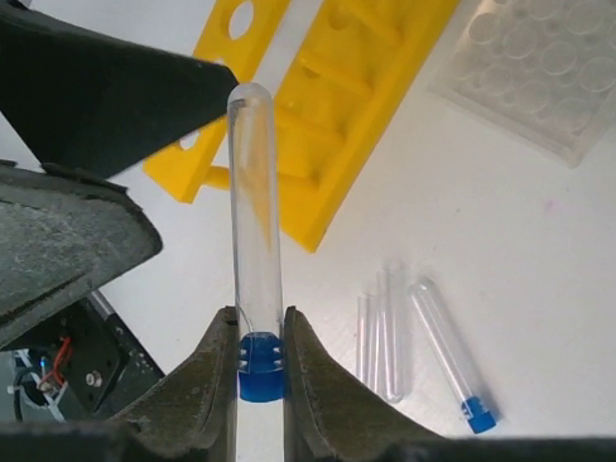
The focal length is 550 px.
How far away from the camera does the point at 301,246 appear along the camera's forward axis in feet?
1.17

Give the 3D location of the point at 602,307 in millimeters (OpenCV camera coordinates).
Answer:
(139, 36, 264)

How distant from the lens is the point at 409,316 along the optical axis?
1.032ft

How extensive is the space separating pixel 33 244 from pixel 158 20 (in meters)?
0.40

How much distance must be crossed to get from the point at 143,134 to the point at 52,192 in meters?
0.10

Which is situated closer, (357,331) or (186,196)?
(186,196)

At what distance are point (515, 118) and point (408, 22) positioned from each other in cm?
8.1

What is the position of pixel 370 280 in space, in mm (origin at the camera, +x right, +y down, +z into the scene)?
(37, 30, 329)

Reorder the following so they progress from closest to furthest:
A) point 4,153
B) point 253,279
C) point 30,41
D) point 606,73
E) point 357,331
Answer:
point 253,279, point 30,41, point 606,73, point 357,331, point 4,153

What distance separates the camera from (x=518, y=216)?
11.33 inches

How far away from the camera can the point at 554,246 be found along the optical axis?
0.911 feet

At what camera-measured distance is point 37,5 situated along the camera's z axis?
0.55 m

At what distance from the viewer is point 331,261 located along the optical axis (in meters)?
0.34

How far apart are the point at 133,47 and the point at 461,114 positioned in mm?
193

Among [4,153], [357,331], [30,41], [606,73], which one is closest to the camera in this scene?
[30,41]

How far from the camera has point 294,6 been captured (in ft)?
1.22

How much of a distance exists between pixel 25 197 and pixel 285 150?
262 millimetres

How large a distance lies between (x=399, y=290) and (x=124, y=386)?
0.833 ft

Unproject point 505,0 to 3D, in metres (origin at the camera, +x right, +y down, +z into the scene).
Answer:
(0.103, -0.120, 0.297)

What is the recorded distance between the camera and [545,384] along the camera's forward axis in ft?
0.90

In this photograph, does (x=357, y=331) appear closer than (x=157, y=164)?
No

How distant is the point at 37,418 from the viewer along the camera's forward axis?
19.51 inches

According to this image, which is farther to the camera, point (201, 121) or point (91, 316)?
point (91, 316)
